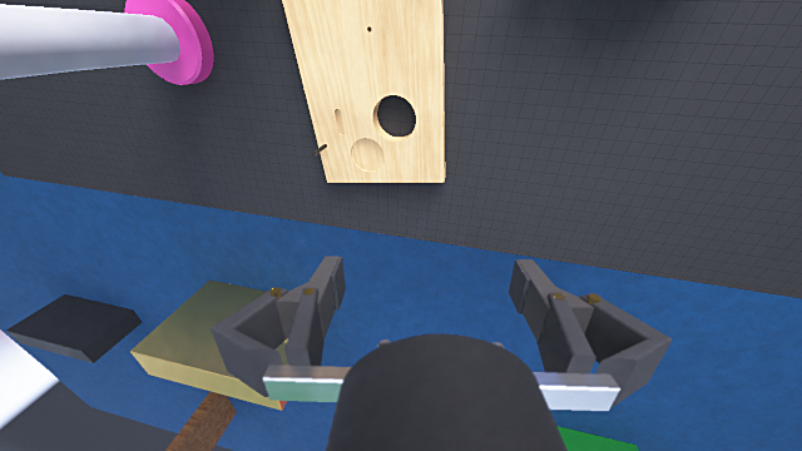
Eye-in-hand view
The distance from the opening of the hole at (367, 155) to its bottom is 4 millimeters.
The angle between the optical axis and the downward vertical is 35 deg.
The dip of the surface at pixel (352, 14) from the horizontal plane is 0 deg.
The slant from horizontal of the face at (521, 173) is 0 deg.
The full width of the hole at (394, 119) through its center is 48 millimeters.
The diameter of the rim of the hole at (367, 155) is 41 millimeters.
